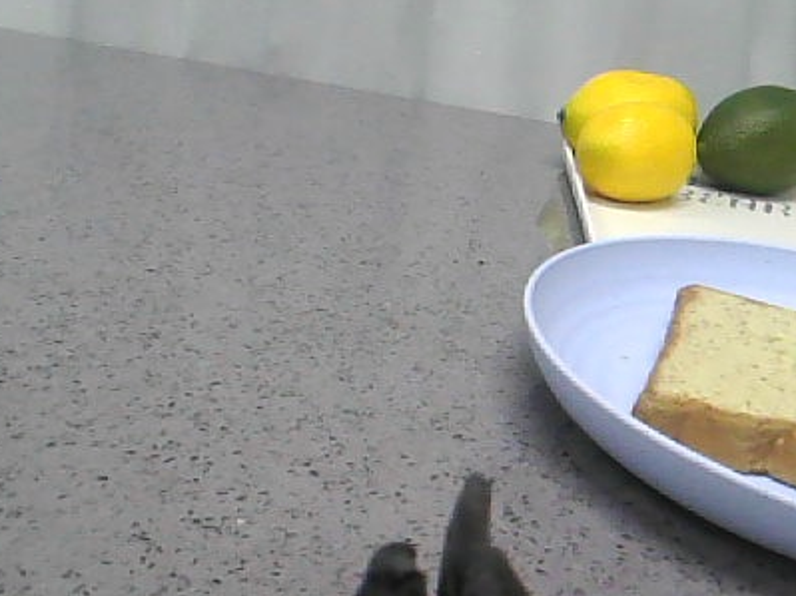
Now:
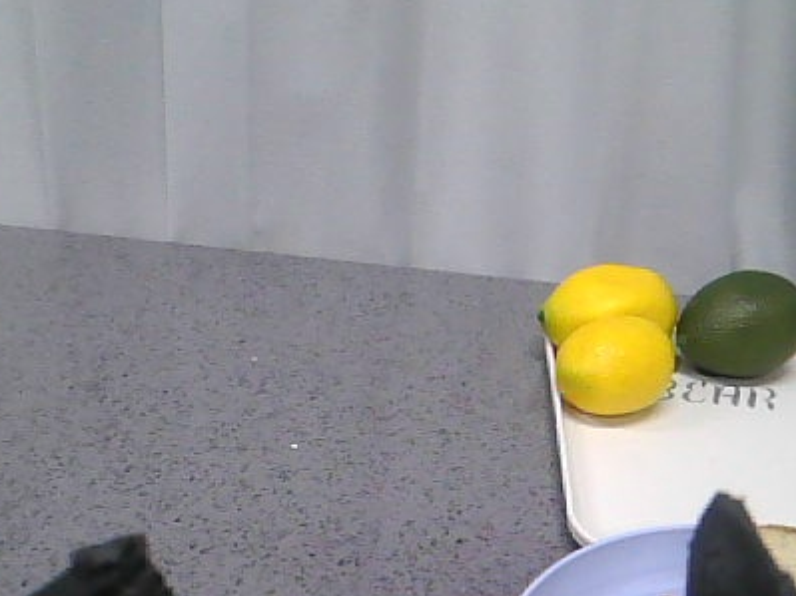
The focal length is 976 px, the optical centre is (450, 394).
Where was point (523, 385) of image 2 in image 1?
[540, 180]
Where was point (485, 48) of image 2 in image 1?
out of view
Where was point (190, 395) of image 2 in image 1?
[206, 151]
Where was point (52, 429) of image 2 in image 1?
[66, 155]
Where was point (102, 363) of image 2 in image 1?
[116, 123]
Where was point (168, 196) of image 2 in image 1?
[183, 8]
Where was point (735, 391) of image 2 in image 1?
[751, 202]
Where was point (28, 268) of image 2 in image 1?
[39, 60]
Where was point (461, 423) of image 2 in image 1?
[480, 195]
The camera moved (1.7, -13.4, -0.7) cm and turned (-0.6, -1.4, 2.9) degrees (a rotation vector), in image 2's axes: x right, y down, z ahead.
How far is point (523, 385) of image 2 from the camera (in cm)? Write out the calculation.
Same point in image 1: (540, 180)
Lens distortion: small
With the camera's turn undone = (540, 180) rotated by (0.6, 1.4, -2.9) degrees = (553, 164)
Parallax in y = 164 - 385 = -221 px
Pixels from centre = 164 - 394 = -230 px
Depth = (focal length * move down - pixels from centre * move ahead) / parallax = (976 * (-13.4) - (-230) * (-0.7)) / (-221) = (-13078.4 - 161) / (-221) = -13239.4 / (-221) = 59.9 cm
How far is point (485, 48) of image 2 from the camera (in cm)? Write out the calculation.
Same point in image 1: out of view, so can't triangulate
Estimated depth: about 68.2 cm
